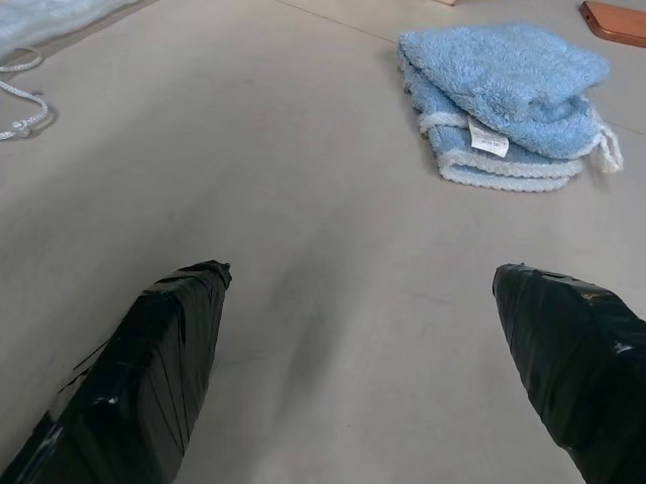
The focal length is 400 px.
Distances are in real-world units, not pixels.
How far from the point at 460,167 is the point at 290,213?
10.5cm

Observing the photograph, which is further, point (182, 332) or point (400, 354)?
point (400, 354)

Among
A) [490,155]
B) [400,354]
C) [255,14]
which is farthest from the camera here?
[255,14]

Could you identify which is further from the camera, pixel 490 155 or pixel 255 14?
pixel 255 14

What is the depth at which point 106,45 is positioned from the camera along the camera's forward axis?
26.3cm

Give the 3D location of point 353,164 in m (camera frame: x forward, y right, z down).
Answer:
(0.222, 0.019, -0.043)

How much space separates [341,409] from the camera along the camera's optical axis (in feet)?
0.448

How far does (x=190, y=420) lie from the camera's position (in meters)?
0.075

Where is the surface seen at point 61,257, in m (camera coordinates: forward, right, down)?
(0.157, -0.103, 0.006)

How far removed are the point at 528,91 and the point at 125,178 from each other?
0.730ft

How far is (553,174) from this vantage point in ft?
0.772

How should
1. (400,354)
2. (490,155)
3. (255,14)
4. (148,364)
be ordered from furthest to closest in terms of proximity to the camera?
(255,14)
(490,155)
(400,354)
(148,364)

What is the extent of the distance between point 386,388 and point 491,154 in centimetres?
15.6

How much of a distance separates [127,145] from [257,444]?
6.34 inches

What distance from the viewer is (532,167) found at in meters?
0.234

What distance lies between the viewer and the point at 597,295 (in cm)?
7.1

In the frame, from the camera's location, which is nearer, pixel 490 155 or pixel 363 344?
pixel 363 344

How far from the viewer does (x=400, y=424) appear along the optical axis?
136 millimetres

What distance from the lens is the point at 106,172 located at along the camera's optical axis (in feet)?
0.628

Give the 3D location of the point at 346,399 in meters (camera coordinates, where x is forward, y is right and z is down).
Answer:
(0.139, 0.010, 0.055)

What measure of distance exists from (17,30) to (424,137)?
0.879 feet

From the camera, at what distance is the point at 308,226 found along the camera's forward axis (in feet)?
0.619

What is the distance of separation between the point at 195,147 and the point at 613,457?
20.6cm
